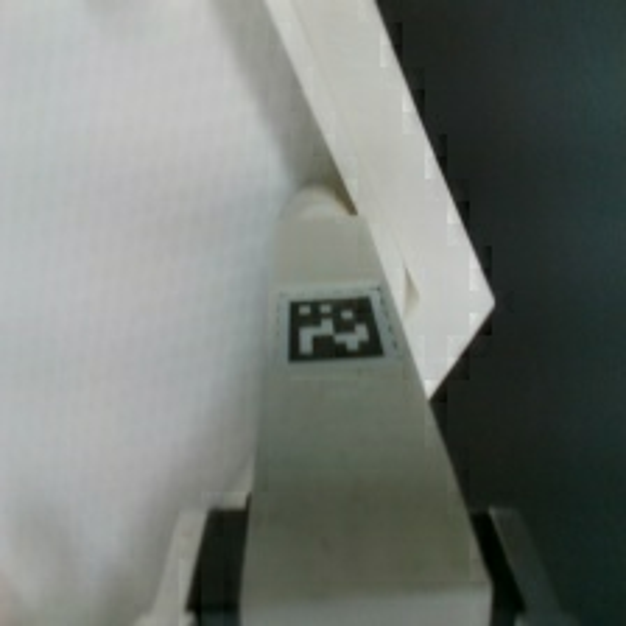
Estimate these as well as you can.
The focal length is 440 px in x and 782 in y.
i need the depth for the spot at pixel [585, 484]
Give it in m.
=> approximately 0.210 meters
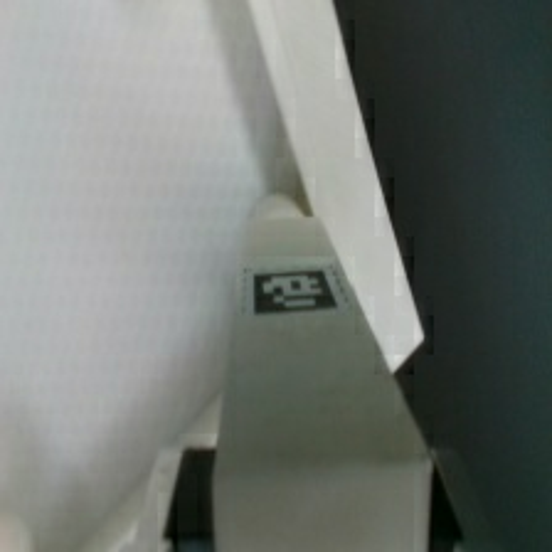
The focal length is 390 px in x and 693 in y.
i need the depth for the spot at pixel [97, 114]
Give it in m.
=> approximately 0.171 meters
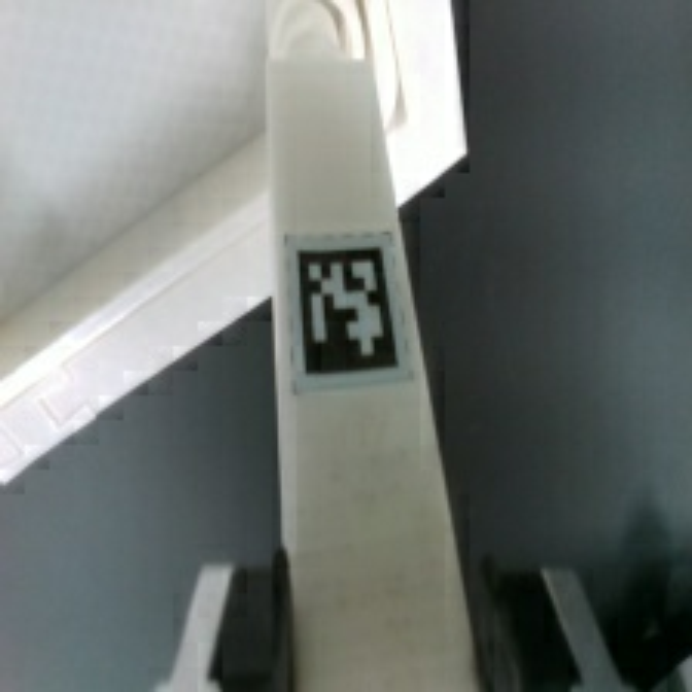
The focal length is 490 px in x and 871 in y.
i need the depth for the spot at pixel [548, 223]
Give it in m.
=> approximately 0.255 meters
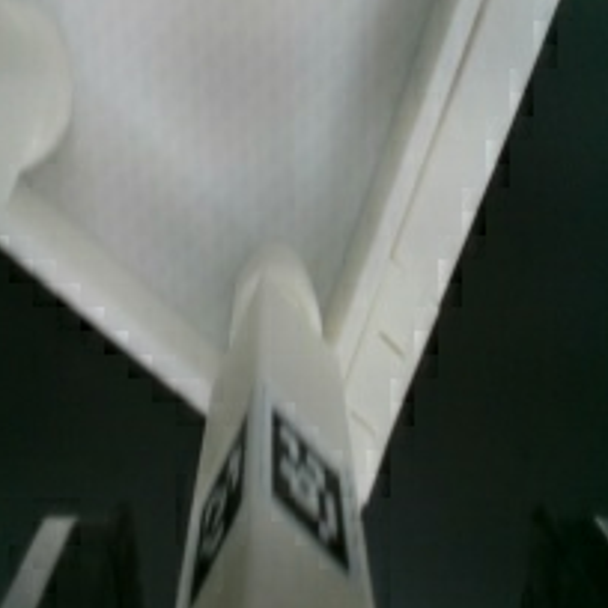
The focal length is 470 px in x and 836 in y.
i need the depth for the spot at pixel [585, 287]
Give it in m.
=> approximately 0.206 meters
